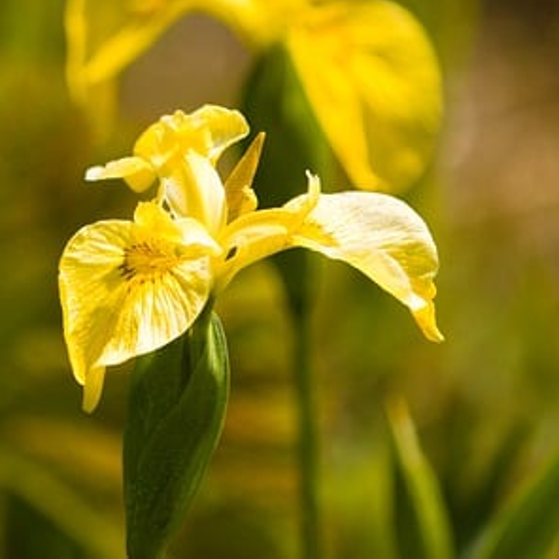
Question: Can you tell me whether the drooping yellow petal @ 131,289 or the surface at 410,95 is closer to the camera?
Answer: The drooping yellow petal @ 131,289

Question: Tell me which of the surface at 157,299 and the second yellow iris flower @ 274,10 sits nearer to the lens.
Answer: The surface at 157,299

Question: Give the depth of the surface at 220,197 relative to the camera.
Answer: About 501 millimetres

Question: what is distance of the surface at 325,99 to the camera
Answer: About 614 millimetres

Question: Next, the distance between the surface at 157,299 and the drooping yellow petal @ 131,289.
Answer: About 5 millimetres

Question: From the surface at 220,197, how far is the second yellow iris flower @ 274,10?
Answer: About 122 millimetres

